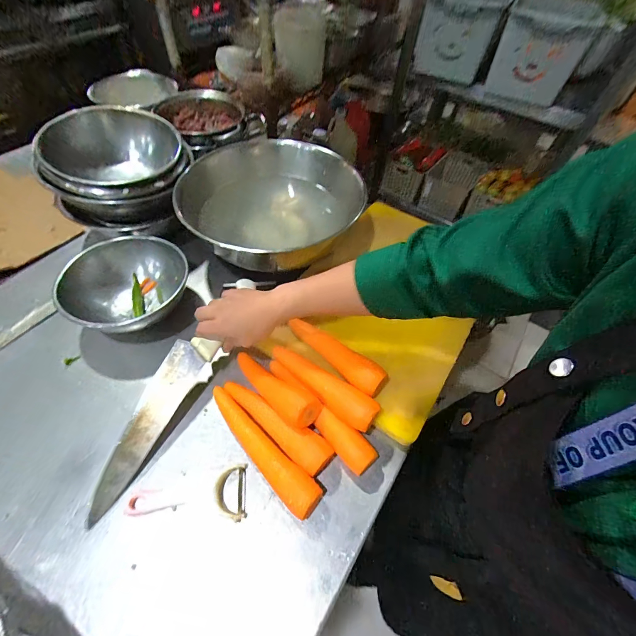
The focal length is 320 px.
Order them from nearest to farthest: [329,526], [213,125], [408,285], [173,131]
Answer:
[408,285] → [329,526] → [173,131] → [213,125]

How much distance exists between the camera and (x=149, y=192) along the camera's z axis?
0.538 meters

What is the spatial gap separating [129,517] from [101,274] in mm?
360

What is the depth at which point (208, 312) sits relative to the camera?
17.37 inches

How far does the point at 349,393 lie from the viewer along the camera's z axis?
41.9 cm

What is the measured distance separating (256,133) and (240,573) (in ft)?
2.813

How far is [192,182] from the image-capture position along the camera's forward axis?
1.906ft

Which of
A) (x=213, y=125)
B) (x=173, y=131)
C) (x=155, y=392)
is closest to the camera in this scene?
(x=155, y=392)

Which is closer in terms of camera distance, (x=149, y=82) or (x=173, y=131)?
(x=173, y=131)

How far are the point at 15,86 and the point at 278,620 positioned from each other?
9.632 feet

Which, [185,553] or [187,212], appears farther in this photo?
[187,212]

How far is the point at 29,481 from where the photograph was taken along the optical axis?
0.404 meters

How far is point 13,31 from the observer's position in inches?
65.83

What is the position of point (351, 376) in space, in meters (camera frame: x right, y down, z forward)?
(0.046, 0.082, 0.439)

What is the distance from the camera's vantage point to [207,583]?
356 millimetres

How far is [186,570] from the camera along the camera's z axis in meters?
0.362

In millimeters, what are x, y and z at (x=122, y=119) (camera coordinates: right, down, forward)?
(-368, -374, 592)

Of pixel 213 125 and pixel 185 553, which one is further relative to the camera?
pixel 213 125

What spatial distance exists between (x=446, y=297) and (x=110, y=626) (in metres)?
0.492

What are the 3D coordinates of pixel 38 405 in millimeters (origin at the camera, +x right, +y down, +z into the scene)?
(-410, 128, 462)

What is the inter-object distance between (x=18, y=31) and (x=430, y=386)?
105.66 inches

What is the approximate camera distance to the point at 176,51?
0.810 m

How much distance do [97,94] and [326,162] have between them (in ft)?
1.989
